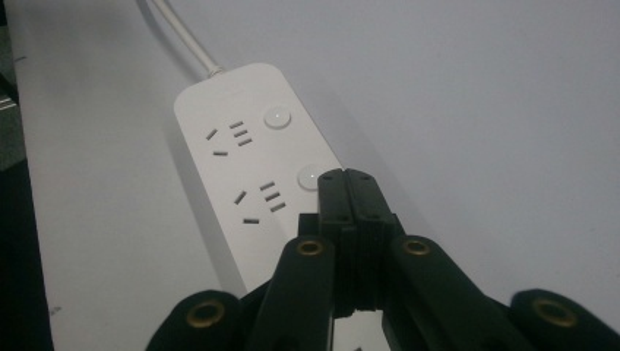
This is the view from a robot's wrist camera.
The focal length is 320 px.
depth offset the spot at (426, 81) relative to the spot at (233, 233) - 8.4 cm
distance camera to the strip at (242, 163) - 16.6 cm
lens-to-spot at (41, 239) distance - 17.9 cm
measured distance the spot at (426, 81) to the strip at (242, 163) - 15.2 cm
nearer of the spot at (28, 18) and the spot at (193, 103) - the spot at (193, 103)
